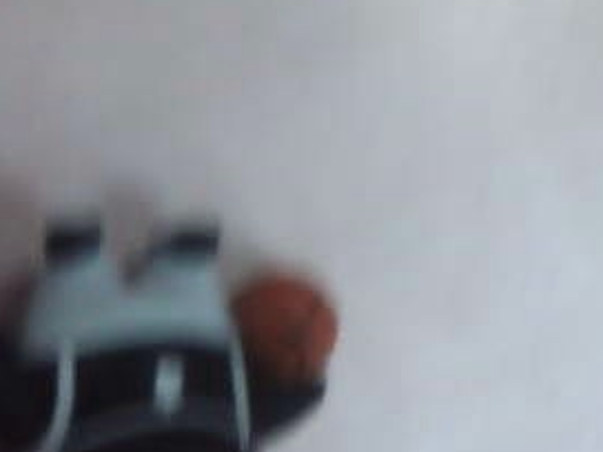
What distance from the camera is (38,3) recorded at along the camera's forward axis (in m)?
0.144

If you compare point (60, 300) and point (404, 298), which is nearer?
point (60, 300)

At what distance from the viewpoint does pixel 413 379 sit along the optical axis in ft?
0.501

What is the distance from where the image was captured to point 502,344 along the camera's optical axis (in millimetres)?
156

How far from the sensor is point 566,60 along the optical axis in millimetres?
159

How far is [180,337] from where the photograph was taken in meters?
0.125

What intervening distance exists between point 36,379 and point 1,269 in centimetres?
2.6

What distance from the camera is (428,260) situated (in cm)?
15.4

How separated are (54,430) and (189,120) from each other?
0.160ft

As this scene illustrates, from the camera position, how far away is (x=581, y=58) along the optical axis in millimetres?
159

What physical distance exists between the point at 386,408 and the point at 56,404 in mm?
52

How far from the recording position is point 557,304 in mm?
157

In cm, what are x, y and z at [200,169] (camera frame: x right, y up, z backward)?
(-1.5, 0.8, -14.7)

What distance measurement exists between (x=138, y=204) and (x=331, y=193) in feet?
0.092

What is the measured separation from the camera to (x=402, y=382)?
0.500 feet

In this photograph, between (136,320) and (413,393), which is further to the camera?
(413,393)

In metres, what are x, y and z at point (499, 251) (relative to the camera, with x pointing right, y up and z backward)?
(0.031, -0.004, -0.156)

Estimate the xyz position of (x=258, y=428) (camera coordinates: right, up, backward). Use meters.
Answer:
(-0.005, -0.026, -0.134)

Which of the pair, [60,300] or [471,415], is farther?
[471,415]

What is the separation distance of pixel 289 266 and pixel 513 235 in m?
0.036

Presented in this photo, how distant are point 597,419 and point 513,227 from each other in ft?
0.110
